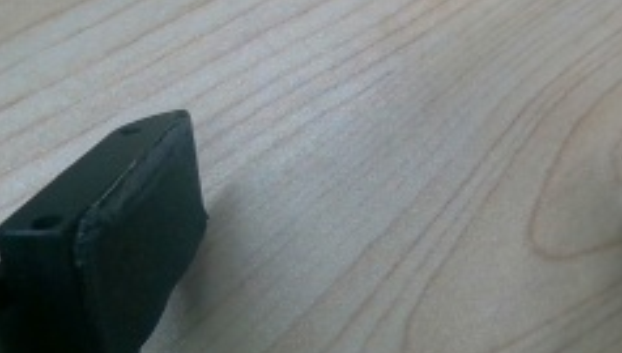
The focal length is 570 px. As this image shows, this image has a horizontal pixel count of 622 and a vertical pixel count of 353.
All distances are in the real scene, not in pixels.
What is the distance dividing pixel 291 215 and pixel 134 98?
41mm

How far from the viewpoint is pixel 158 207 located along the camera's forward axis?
8.1 cm

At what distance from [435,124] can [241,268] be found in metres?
0.045

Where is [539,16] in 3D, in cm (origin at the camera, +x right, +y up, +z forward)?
(4.9, 3.4, 11.5)

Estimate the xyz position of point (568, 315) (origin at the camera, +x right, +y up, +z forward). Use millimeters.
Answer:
(44, -24, 92)

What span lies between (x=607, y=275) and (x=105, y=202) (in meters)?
0.080

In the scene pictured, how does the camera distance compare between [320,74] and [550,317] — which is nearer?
[550,317]

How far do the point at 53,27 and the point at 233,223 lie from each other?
6.1cm

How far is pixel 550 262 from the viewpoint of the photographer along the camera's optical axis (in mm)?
96

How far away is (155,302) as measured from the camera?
8.1 centimetres

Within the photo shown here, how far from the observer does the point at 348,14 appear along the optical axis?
120 mm

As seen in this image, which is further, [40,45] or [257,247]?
[40,45]

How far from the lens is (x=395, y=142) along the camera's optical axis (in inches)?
4.24

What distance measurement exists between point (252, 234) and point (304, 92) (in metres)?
0.030

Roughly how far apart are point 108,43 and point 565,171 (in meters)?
0.096

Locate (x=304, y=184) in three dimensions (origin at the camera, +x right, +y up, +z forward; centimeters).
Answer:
(-0.1, -0.1, 10.7)

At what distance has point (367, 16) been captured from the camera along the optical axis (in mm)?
119

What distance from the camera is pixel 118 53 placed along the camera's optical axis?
0.401 feet

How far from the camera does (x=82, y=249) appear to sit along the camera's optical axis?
0.214 feet

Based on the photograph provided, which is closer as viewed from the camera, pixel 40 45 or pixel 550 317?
pixel 550 317

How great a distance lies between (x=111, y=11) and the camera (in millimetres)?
127
